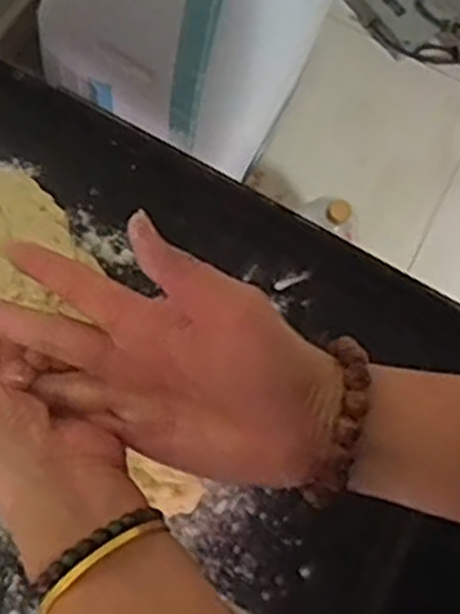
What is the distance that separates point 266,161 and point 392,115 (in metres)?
0.280

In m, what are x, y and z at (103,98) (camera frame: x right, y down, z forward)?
(-0.181, -0.299, 1.164)

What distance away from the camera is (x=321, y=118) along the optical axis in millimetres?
1595

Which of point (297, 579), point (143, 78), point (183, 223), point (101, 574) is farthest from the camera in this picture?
point (143, 78)

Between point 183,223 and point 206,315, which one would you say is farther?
point 183,223

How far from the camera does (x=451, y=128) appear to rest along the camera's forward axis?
5.435 ft

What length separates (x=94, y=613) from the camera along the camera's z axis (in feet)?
1.182

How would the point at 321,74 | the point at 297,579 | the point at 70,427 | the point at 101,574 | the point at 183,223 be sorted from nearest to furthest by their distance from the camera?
1. the point at 101,574
2. the point at 70,427
3. the point at 297,579
4. the point at 183,223
5. the point at 321,74

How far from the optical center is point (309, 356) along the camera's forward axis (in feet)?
1.291

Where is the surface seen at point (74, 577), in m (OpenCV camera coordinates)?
(-0.067, 0.114, 0.367)

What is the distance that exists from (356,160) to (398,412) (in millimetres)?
1265

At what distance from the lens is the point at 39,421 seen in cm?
40.5

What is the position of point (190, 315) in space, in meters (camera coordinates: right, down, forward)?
(-0.019, 0.003, 0.392)

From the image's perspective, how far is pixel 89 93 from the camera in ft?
3.830

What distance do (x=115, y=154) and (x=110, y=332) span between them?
0.931ft

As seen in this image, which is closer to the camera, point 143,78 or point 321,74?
point 143,78

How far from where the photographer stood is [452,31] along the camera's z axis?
1.645 m

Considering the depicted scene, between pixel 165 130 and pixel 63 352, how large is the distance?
790 mm

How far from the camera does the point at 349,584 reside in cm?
60.2

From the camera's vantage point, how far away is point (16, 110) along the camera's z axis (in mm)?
650

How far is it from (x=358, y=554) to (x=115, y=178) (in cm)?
33.3

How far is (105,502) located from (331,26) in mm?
1414

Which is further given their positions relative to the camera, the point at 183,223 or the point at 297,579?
the point at 183,223
